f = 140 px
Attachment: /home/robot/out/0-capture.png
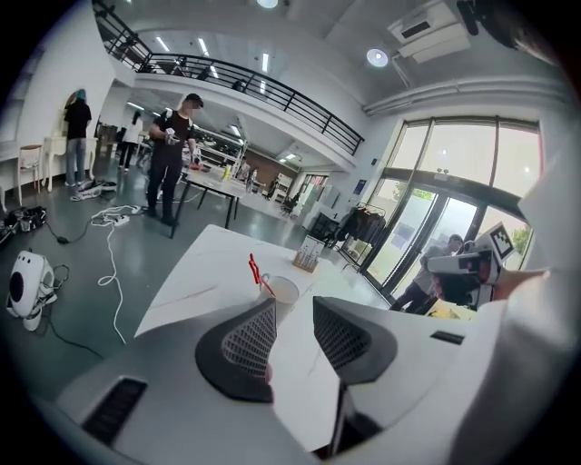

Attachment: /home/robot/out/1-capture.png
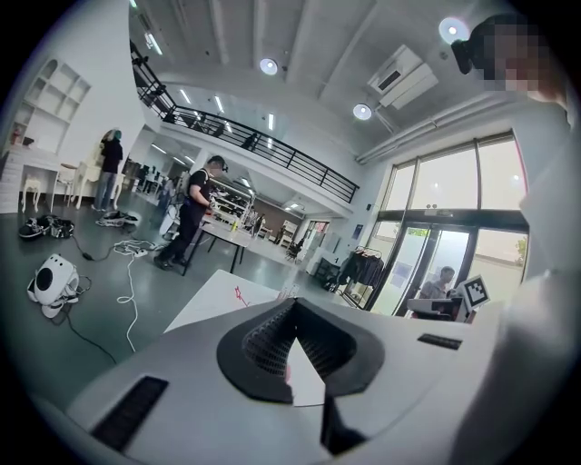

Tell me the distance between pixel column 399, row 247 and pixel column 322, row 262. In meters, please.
2.2 m

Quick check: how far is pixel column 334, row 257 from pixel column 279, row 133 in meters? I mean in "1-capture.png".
6.0 m

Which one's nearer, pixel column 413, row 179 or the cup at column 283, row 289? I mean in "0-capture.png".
The cup at column 283, row 289

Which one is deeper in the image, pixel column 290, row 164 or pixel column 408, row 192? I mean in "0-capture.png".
Pixel column 290, row 164

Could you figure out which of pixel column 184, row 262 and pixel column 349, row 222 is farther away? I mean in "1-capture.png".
Pixel column 349, row 222

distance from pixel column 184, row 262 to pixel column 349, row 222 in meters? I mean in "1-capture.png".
4.4 m

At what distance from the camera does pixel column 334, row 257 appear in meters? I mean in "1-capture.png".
4.1 m

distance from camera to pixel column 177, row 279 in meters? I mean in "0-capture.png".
0.3 m

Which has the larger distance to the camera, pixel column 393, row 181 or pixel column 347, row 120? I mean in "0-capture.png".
Pixel column 347, row 120

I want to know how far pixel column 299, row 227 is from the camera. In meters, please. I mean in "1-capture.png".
6.5 m

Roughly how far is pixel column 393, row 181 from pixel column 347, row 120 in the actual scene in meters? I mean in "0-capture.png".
2.4 m

